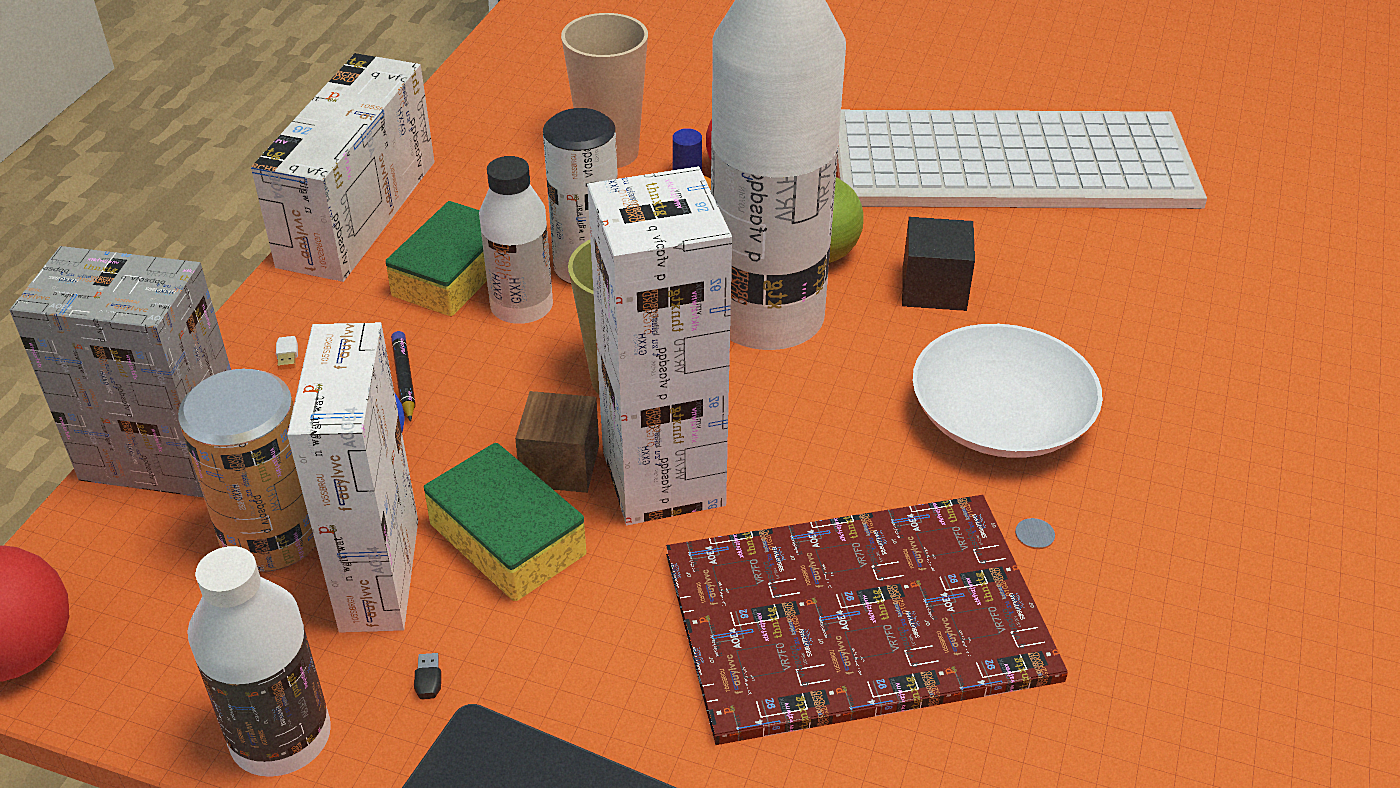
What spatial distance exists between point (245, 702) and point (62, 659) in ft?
0.588

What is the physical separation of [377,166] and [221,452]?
0.376 m

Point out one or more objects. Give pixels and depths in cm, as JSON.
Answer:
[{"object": "bottle", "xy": [257, 666], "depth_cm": 78.0}, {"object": "keyboard", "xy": [1017, 159], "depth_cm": 126.5}]

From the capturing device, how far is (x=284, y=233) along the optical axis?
3.777ft

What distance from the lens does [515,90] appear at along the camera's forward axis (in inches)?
54.07

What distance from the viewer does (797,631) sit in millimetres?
909

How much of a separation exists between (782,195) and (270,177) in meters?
0.390

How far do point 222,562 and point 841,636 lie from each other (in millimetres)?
364

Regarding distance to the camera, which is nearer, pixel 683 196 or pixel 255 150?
pixel 683 196

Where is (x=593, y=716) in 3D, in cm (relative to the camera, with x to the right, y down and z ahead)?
(-6.2, 18.9, 87.6)

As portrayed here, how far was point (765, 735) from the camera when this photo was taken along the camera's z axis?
2.839 ft

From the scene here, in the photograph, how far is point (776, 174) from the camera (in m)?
1.005

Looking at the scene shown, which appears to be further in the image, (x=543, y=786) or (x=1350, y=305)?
(x=1350, y=305)

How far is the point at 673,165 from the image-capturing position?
4.142 feet

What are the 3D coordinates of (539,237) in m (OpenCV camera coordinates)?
(-0.117, -0.114, 1.090)

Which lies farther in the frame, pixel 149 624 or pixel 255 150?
pixel 255 150

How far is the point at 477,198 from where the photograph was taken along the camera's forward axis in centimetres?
125.0

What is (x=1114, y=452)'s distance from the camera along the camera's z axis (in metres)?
1.035
